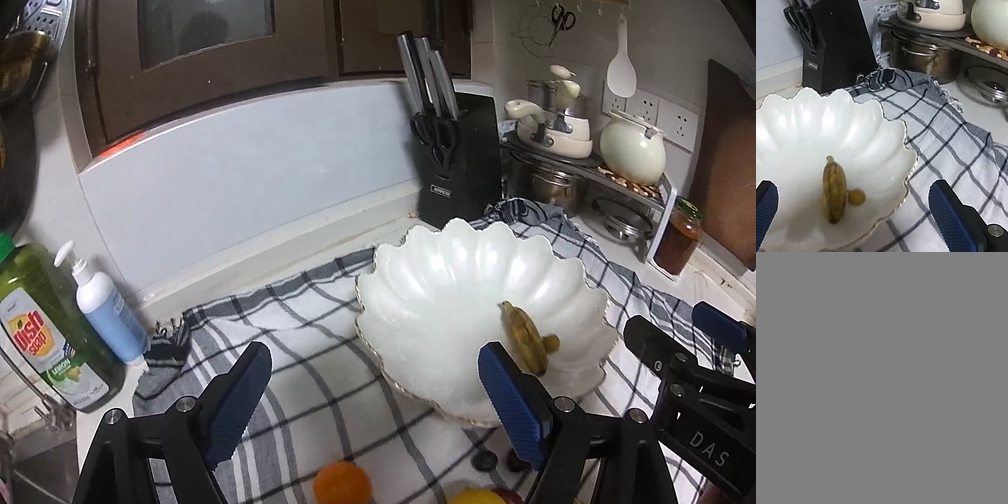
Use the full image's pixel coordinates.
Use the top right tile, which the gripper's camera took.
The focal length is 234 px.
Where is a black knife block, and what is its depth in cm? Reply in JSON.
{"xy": [838, 37], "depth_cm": 44.0}
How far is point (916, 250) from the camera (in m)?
0.235
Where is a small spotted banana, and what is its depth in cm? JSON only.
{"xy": [833, 188], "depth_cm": 27.2}
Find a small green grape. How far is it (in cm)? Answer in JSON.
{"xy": [856, 197], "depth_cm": 28.4}
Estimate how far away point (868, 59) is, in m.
0.518
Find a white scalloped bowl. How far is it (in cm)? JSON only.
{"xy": [797, 132], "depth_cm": 38.1}
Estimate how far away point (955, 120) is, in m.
0.405
